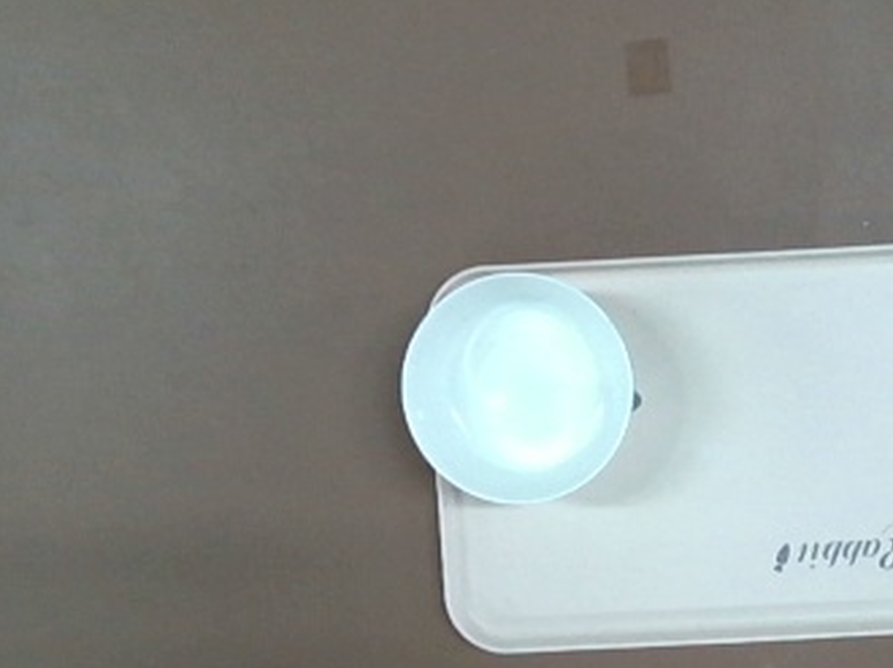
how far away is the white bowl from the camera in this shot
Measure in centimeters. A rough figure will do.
58 cm
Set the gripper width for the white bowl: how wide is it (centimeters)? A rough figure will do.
12 cm
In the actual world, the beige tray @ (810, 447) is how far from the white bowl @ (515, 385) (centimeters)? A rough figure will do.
17 cm
